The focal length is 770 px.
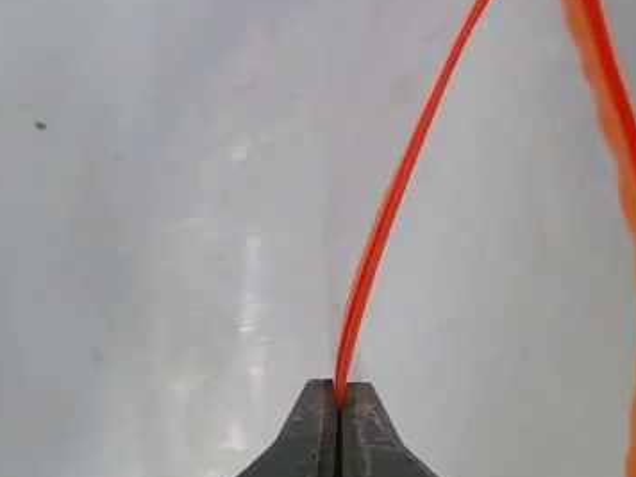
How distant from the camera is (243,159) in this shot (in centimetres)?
50.4

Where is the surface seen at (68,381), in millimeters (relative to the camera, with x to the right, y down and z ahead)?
(-144, 84, 447)

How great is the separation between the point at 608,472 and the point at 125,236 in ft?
1.077

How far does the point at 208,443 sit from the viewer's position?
0.440m

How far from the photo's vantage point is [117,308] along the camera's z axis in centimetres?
46.5

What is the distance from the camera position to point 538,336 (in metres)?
0.475

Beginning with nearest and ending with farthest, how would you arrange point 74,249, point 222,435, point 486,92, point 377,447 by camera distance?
point 377,447 < point 222,435 < point 74,249 < point 486,92

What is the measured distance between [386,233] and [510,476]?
16.8 cm

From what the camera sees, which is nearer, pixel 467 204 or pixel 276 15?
pixel 467 204

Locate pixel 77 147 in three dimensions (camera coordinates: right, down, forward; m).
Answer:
(-0.152, -0.057, 0.500)

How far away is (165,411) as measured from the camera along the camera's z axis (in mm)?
445

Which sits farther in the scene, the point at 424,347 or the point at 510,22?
the point at 510,22

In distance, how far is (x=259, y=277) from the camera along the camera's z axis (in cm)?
47.7

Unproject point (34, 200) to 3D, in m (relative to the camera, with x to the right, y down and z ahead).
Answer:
(-0.174, -0.022, 0.486)

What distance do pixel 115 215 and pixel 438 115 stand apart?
0.728 feet

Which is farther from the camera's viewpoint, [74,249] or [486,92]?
[486,92]

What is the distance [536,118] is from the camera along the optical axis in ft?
1.737

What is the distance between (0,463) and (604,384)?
36.1 cm

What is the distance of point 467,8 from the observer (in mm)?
557

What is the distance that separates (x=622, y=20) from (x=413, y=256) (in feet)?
0.807

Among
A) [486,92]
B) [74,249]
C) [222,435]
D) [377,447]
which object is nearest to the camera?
[377,447]

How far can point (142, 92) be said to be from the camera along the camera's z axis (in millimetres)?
517

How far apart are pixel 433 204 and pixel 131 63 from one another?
22.0cm
